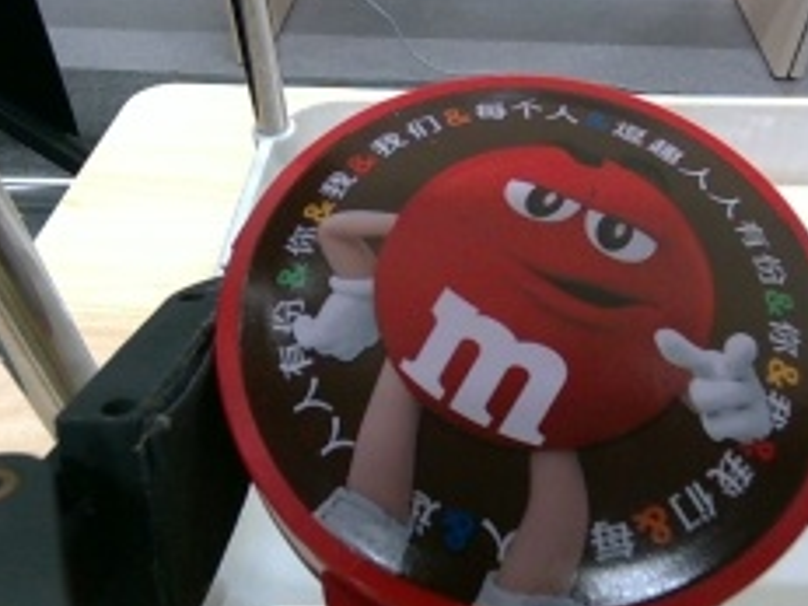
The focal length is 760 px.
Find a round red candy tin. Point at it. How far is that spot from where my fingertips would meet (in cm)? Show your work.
Where the fingertips would meet: at (512, 317), depth ≈ 11.4 cm
Round red candy tin: at (533, 334), depth ≈ 7.6 cm
Forward = object depth − fingertip depth = 7.6 − 11.4 = -3.8 cm
Right of the fingertips ≈ -0.1 cm
Down from the fingertips ≈ -0.1 cm
Distance = √(forward² + right² + down²) = √((-3.8)² + (-0.1)² + (-0.1)²) = 3.8 cm
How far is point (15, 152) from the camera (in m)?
1.403
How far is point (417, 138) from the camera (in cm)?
9.2
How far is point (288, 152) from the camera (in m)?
0.290
